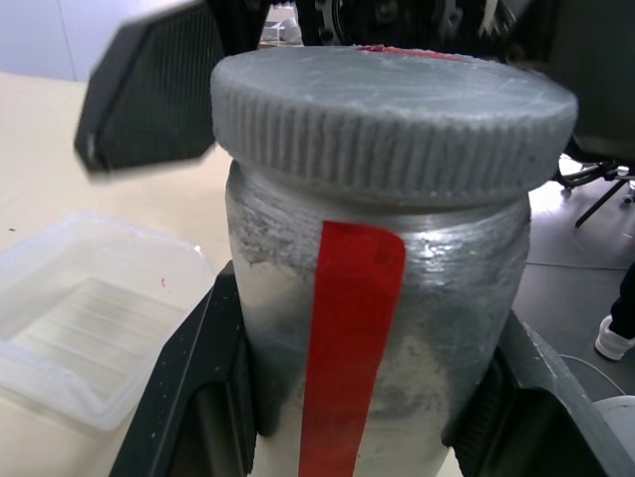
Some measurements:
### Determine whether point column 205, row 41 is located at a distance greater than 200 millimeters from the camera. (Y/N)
N

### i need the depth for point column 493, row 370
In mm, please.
It's 61 millimeters away.

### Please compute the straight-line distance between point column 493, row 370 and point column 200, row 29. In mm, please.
Somewhere around 86 millimeters.

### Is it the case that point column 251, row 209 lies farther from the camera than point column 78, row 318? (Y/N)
N

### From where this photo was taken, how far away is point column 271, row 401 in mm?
Point column 271, row 401 sits about 66 millimeters away.

